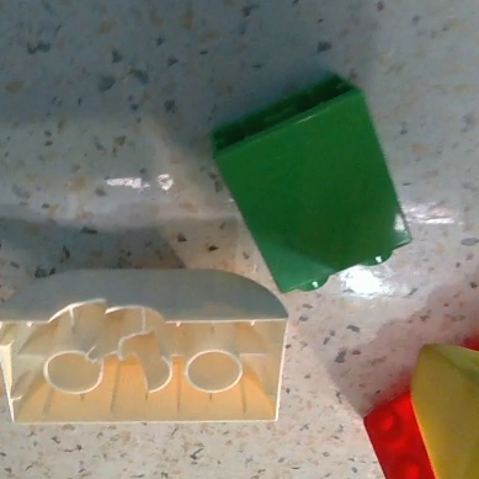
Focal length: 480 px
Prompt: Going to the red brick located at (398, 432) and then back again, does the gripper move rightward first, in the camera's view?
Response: yes

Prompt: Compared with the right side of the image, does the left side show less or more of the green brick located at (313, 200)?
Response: less

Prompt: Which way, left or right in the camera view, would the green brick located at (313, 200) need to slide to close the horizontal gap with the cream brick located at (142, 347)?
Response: left

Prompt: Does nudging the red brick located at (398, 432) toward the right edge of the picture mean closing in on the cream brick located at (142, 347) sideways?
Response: no

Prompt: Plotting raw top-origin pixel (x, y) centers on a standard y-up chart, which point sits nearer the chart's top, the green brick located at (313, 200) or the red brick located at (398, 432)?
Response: the red brick

